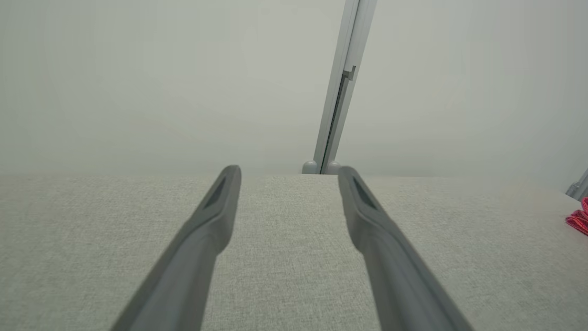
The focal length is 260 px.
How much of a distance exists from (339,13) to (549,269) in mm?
557

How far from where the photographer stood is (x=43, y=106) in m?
0.54

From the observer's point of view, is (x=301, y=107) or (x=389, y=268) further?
(x=301, y=107)

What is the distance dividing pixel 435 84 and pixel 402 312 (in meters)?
0.74

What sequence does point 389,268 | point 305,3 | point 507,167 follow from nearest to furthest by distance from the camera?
point 389,268 → point 305,3 → point 507,167

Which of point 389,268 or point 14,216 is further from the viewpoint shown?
point 14,216

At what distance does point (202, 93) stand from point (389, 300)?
601 mm

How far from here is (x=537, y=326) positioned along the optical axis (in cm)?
21.1

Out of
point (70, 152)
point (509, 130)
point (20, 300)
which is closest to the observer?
point (20, 300)

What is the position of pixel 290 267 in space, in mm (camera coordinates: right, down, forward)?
(-3, 92, 237)

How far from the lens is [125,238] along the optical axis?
0.811ft

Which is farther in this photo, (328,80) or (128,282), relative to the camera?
(328,80)

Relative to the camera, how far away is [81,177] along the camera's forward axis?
33.9cm

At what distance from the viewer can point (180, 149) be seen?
63.8 centimetres

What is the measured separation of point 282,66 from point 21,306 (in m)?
0.55

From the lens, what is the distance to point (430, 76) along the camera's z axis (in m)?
0.65

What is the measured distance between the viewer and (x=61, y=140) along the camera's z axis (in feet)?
1.90

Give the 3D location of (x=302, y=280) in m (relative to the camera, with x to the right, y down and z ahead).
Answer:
(0.008, 0.100, 0.226)

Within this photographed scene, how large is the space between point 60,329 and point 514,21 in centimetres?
96.7

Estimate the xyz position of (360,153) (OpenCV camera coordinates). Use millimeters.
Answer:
(193, -36, 735)

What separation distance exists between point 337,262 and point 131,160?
59.1 cm

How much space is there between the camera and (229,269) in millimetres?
228

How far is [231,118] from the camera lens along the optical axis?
620 mm
